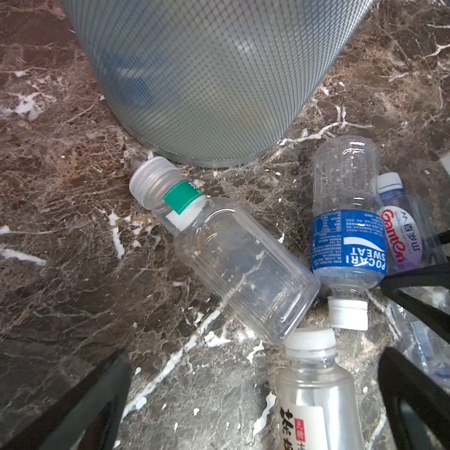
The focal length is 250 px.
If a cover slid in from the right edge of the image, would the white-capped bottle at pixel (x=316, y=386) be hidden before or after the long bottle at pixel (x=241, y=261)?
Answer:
Before
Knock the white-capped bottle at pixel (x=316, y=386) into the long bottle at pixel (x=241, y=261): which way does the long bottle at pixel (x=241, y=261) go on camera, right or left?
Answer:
Left
